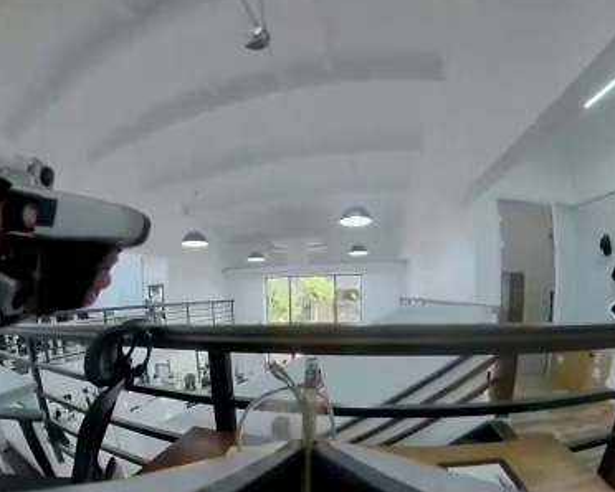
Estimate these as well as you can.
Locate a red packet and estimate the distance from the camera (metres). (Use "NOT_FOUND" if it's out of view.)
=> NOT_FOUND
Check whether the camera can see a railing. True or false?
=> True.
